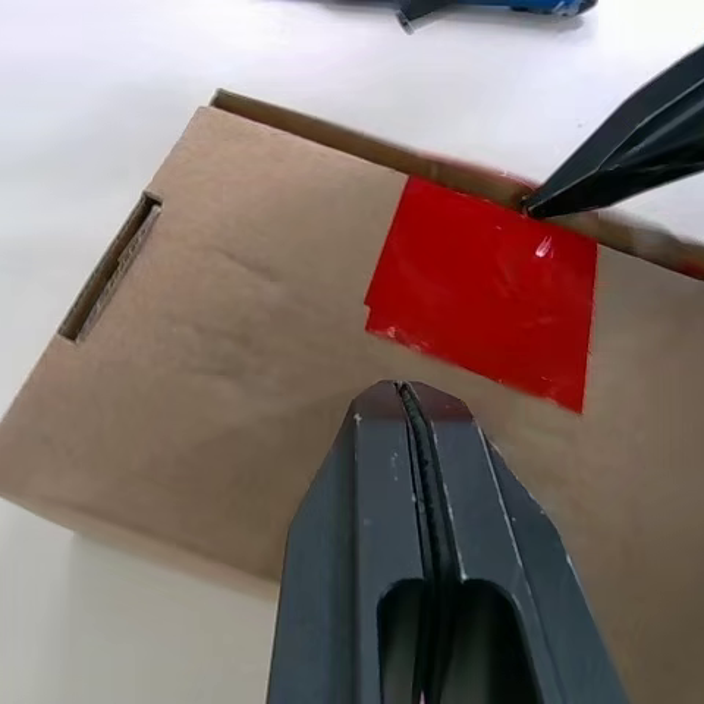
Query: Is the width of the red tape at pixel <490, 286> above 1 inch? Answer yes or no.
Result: yes
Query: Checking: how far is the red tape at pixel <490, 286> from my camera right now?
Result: 11.5 centimeters
